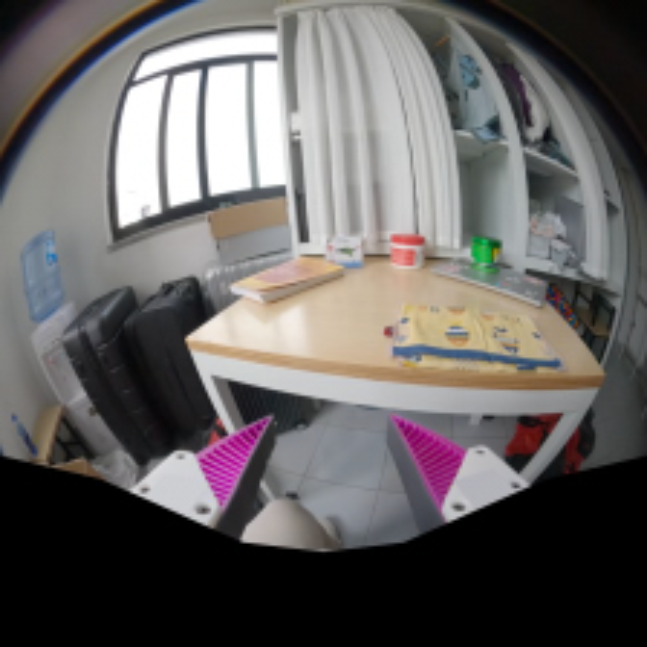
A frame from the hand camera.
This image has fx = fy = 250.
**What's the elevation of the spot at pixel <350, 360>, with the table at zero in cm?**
Its height is 0.0 centimeters.

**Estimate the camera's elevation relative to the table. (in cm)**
It's 18.2 centimeters up.

